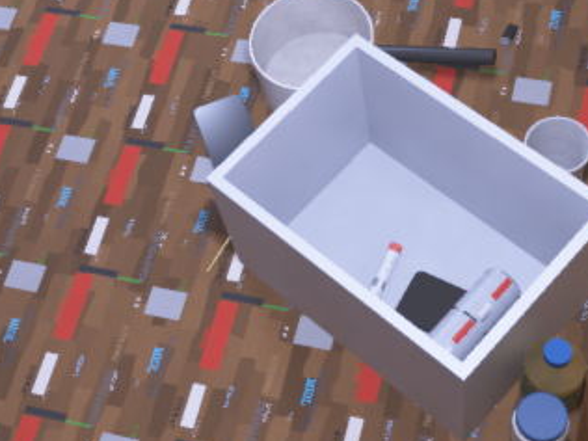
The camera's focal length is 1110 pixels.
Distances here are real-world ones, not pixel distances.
The distance separating the point at (456, 283) and the point at (460, 125) is roughly 0.23 m.
Looking at the pot seen at (319, 32) and the jar seen at (538, 432), the camera sits closer to the jar.
The point at (177, 298) and the bottle seen at (555, 371) are 0.51 m apart.
Along the camera's viewing axis, the point at (348, 315) is 1.27 m out.
